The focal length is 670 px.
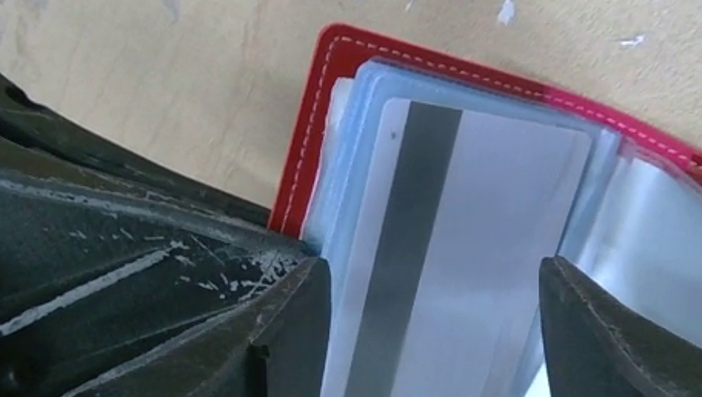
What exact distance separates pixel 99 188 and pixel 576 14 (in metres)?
0.12

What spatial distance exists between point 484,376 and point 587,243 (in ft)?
0.15

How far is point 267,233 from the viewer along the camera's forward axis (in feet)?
0.55

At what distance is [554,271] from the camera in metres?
0.13

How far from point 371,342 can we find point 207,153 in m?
0.14

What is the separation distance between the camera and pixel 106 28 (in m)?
0.31

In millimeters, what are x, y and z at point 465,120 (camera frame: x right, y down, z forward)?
(26, -17, 146)

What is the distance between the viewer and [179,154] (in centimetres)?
28.9

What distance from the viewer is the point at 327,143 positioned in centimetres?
15.7

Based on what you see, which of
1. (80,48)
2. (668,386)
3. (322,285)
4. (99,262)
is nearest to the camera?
(668,386)

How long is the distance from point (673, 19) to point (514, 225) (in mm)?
63

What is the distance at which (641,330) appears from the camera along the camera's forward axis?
0.09m

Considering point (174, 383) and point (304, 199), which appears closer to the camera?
point (174, 383)

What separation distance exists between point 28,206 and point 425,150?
0.09 meters

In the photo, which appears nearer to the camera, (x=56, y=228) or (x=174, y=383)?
(x=174, y=383)

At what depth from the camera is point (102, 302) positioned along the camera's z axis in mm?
164

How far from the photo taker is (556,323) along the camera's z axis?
0.406 feet

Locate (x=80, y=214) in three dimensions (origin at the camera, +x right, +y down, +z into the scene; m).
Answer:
(-0.059, 0.004, 0.156)

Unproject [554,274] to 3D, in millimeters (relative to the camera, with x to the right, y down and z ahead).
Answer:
(40, 15, 128)

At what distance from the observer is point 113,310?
0.17 m

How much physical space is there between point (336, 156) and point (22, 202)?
0.07 meters

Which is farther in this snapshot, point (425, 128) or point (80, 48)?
point (80, 48)

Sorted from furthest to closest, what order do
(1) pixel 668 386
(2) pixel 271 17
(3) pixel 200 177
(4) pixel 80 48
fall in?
(4) pixel 80 48, (3) pixel 200 177, (2) pixel 271 17, (1) pixel 668 386
